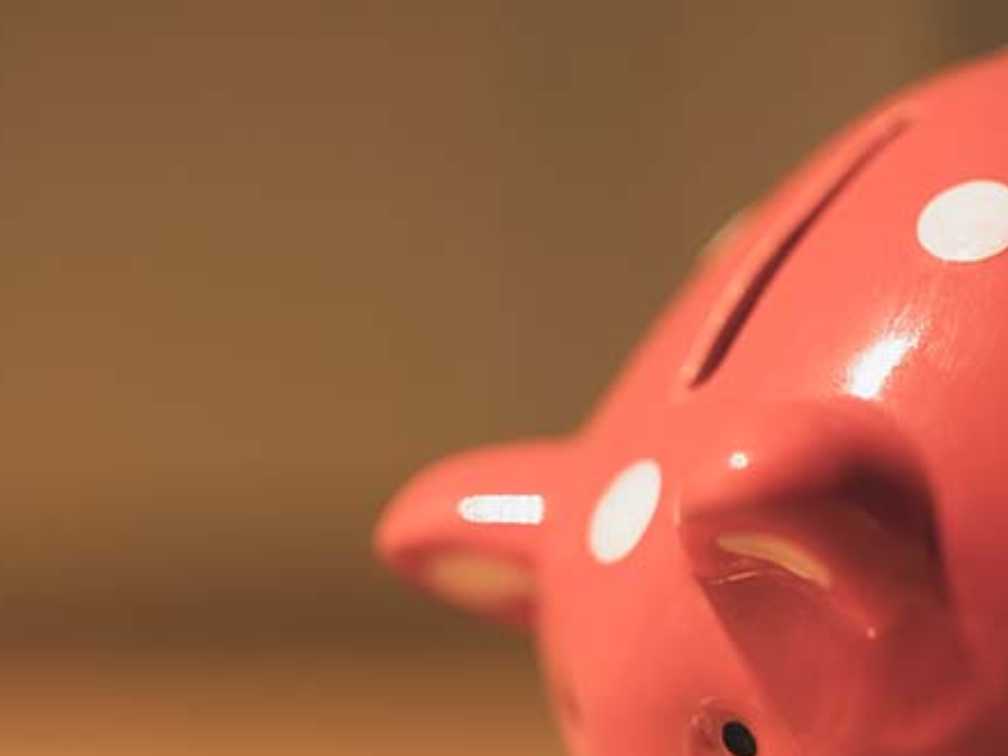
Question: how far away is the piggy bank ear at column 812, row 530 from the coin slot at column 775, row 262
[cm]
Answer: Around 3.7 centimetres, point to point.

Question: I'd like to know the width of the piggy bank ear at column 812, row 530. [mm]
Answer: 20 millimetres, roughly.

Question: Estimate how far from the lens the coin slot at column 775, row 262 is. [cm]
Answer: Around 26.8 centimetres.

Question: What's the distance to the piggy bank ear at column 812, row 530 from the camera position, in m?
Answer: I'd say 0.239 metres.

